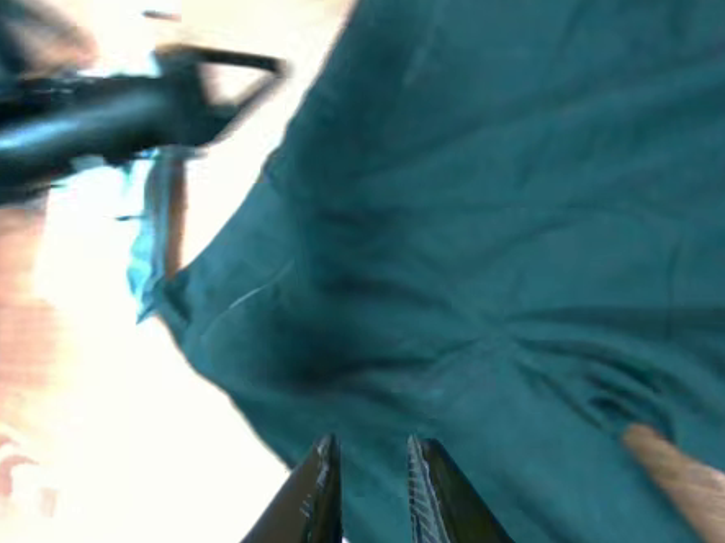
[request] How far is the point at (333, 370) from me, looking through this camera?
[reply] around 42.2 cm
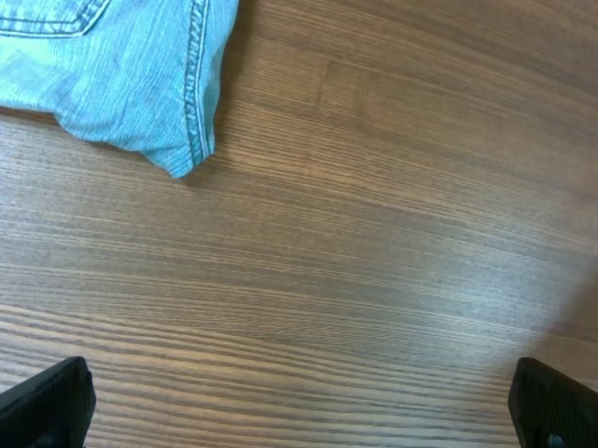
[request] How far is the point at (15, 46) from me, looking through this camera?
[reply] around 25.6 cm
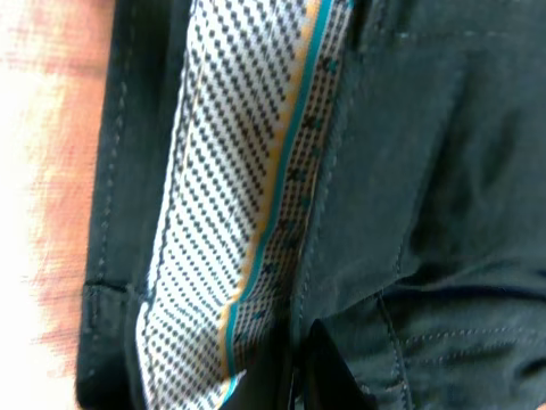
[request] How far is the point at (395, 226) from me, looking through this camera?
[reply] around 11.9 cm
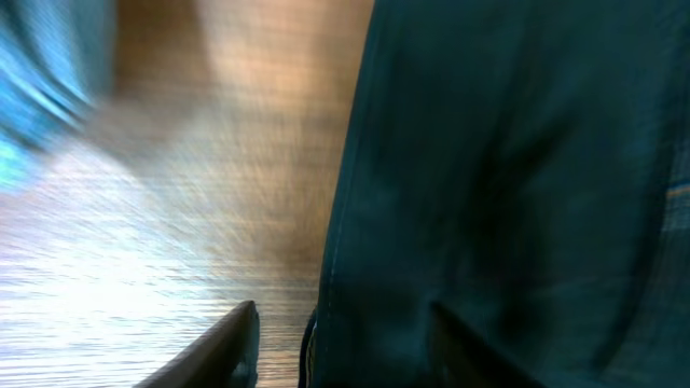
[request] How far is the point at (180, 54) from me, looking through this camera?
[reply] around 9.6 cm
